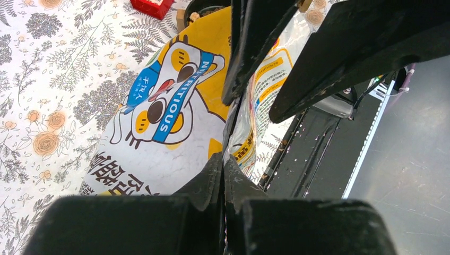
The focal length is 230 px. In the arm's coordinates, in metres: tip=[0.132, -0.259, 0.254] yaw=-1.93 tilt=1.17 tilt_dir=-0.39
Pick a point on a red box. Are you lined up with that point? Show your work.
Red box: pixel (156, 10)
Going straight down, the gripper lands at: (212, 182)
Error right in the picture: about -0.113 m
Error up in the picture: about 0.316 m
Picture right, in the arm's axes = (cos(yaw), sin(yaw)) = (cos(-1.93), sin(-1.93)) = (-0.352, -0.936)
Picture up, in the arm's axes = (-sin(yaw), cos(yaw)) = (0.936, -0.352)
Move = error right * picture right + error up * picture up = -0.113 * (-0.352, -0.936) + 0.316 * (0.936, -0.352) = (0.336, -0.005) m
Target = tip + move = (0.132, -0.259) + (0.336, -0.005) = (0.468, -0.264) m
Distance to move = sqrt(0.336^2 + (-0.005)^2) = 0.336 m
Lined up (within 0.02 m)? 0.336 >= 0.02, so no
